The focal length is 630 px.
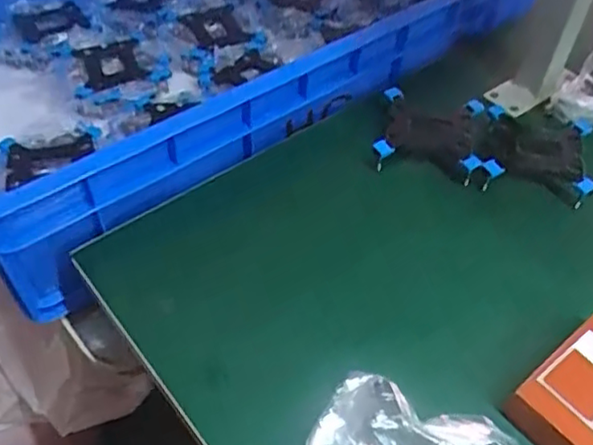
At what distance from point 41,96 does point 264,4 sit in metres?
0.299

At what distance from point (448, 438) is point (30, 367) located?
0.611m

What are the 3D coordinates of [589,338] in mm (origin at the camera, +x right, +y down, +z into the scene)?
(188, 75, 403)

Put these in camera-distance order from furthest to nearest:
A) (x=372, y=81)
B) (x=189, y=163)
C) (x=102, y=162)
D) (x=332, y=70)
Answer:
(x=372, y=81)
(x=332, y=70)
(x=189, y=163)
(x=102, y=162)

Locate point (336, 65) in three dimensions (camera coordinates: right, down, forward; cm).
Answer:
(3.6, -14.4, 57.2)

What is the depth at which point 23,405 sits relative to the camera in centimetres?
82.0

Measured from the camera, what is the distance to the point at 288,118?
577mm

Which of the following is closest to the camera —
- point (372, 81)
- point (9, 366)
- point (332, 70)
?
point (332, 70)

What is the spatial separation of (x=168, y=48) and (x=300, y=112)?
7.56 inches

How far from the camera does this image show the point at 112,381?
2.508 ft

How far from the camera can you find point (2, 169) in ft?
1.794

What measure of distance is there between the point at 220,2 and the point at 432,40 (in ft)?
0.929

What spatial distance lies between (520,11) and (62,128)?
0.512m

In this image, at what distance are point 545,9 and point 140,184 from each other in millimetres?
388

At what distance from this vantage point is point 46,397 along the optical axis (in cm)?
82.6

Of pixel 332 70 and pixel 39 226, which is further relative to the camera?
pixel 332 70

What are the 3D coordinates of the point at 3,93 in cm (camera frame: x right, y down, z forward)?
(-30.8, -13.6, 65.9)

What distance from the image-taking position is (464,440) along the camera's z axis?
37.9 cm

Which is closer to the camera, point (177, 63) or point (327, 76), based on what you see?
point (327, 76)

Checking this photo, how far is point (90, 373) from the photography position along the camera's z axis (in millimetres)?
749

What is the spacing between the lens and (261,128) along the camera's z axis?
1.842 ft

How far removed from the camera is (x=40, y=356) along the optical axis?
0.796 metres

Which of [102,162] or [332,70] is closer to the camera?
[102,162]
